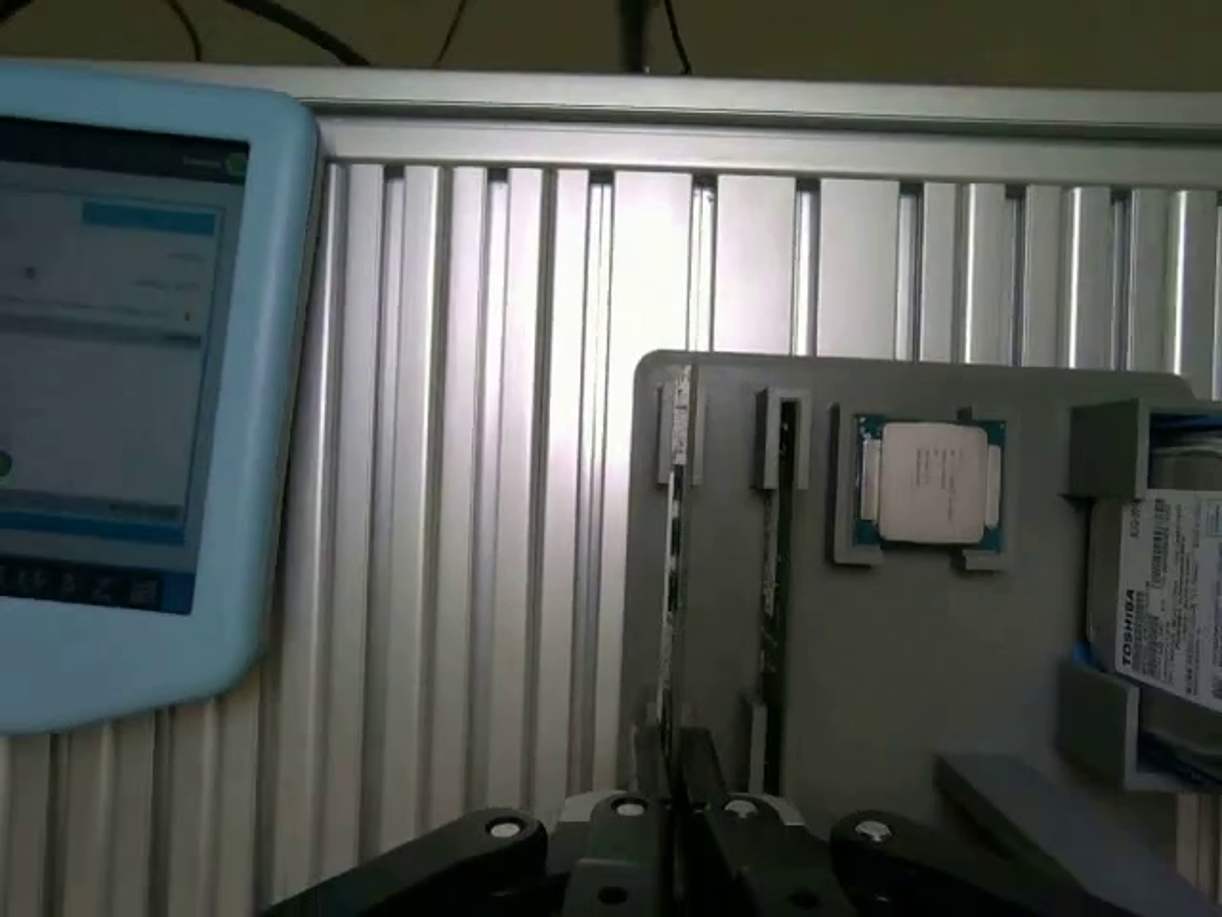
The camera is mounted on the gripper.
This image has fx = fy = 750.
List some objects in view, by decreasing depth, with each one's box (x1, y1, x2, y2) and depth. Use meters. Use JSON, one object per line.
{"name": "gray plastic tray", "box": [621, 353, 1191, 850], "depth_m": 0.277}
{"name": "light blue tablet device", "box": [0, 65, 319, 734], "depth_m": 0.259}

